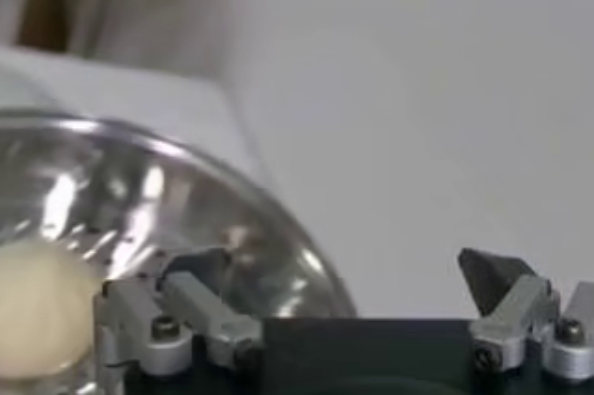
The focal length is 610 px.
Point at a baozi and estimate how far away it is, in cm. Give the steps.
Pixel: (27, 291)
Edge pixels: (15, 379), (33, 239)
Apparent span = sqrt((33 - 15)**2 + (379 - 239)**2) = 141 px
Real span ~ 7.0 cm
Distance = focal length * real span / apparent span = 610 * 7.0 / 141 = 30.3 cm
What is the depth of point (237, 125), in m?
0.856
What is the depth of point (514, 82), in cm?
48.0
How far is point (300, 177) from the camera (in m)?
0.737
